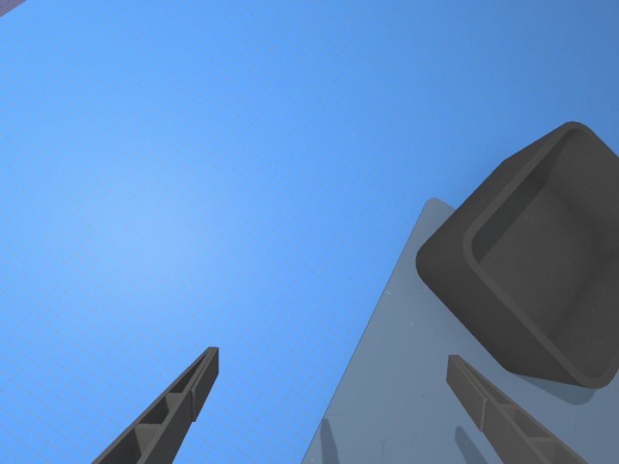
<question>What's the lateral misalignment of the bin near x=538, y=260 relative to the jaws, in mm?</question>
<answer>Right 246mm.</answer>
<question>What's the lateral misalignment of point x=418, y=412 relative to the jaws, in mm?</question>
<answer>Right 91mm.</answer>
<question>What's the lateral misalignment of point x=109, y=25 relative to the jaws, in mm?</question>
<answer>Left 220mm.</answer>
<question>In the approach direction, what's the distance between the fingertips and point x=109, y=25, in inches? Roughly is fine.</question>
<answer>10in.</answer>
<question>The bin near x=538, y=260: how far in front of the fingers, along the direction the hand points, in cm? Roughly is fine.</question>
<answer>25cm.</answer>
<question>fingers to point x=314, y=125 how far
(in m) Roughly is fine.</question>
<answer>0.30m.</answer>
